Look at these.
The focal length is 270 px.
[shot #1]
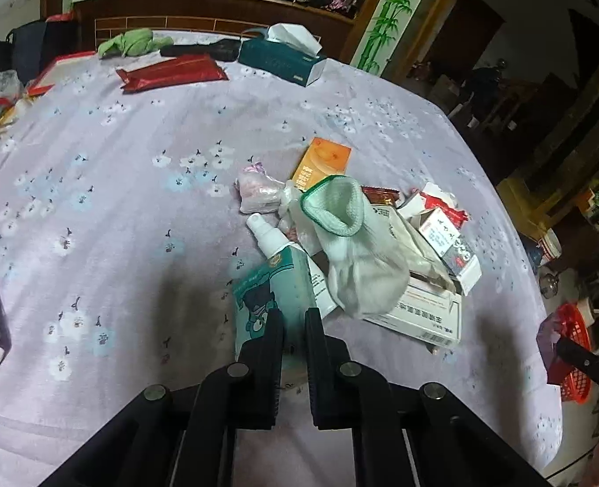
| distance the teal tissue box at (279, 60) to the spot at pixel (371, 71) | 0.915m |
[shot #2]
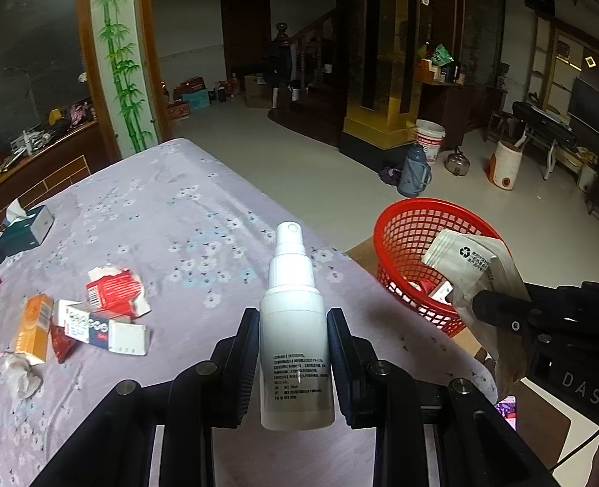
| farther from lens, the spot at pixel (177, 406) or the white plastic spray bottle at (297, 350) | the white plastic spray bottle at (297, 350) |
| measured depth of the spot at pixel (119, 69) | 0.799m |
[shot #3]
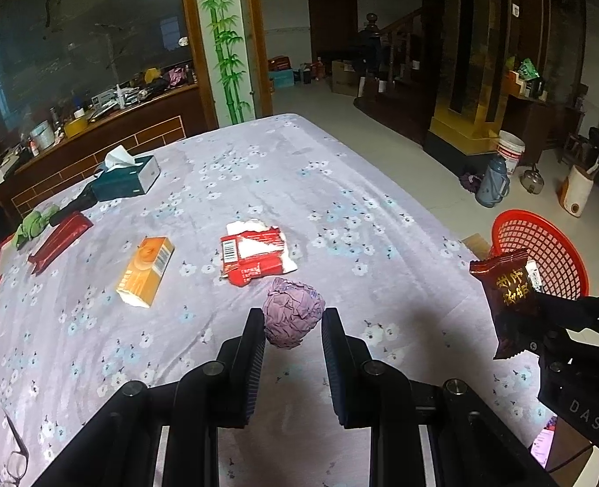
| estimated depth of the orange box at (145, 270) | 0.320m |
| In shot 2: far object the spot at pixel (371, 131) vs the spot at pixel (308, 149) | the spot at pixel (308, 149) |
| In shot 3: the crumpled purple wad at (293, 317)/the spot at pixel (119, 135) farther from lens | the spot at pixel (119, 135) |
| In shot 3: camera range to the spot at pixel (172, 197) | 0.475m |
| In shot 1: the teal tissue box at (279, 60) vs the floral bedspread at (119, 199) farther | the teal tissue box |
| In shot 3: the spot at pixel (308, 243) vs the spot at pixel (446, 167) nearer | the spot at pixel (308, 243) |
